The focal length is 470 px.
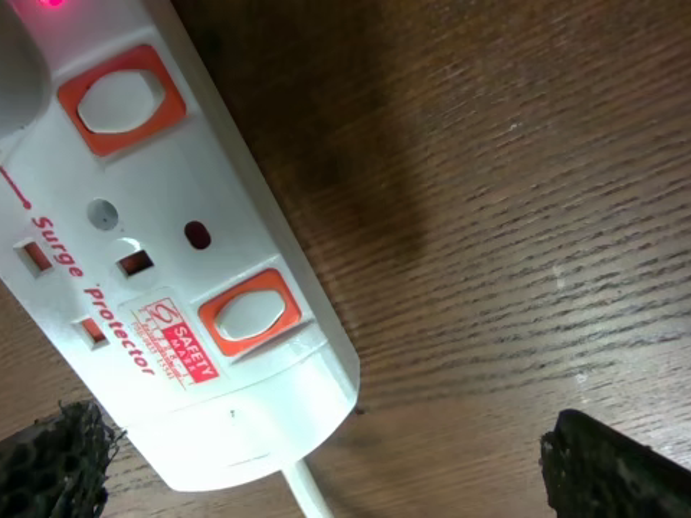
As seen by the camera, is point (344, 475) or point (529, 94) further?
point (344, 475)

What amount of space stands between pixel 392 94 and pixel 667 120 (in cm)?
6.6

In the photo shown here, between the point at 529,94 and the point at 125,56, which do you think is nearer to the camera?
the point at 125,56

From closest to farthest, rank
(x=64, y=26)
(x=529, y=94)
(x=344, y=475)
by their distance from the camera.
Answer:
(x=64, y=26) < (x=529, y=94) < (x=344, y=475)

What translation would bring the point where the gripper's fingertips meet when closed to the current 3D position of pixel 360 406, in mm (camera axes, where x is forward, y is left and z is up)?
(58, -8, -14)

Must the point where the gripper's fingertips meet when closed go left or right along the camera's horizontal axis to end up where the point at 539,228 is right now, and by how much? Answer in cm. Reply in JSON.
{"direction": "right", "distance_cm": 5.5}

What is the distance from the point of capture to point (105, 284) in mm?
109

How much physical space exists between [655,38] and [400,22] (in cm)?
5.7

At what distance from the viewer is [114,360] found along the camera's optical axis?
0.387 feet

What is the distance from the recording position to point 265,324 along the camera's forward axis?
0.373 ft

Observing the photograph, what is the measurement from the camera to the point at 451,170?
120 mm

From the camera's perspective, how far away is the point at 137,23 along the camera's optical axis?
91 mm

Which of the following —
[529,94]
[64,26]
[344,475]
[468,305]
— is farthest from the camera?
[344,475]

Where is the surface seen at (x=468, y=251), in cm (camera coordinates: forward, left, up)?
(12.9, -3.4, 0.2)

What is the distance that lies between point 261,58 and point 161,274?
0.057 metres

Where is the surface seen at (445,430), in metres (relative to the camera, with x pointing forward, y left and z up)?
(0.155, -0.033, -0.057)

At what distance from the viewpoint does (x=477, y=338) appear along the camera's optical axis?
140 mm

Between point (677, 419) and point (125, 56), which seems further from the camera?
point (677, 419)

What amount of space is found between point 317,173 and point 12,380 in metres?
0.131

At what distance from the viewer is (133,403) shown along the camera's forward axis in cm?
12.3

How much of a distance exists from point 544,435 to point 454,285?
6.0cm

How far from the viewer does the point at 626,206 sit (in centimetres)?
12.2

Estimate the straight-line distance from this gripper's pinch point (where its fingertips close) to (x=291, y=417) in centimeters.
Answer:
3.3

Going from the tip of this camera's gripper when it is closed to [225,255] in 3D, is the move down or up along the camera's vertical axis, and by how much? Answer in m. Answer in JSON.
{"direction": "up", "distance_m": 0.035}

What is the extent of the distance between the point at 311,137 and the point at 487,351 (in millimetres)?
81

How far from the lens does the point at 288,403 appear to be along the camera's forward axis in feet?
0.403

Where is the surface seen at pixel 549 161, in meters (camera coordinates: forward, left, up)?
(0.119, -0.051, 0.025)
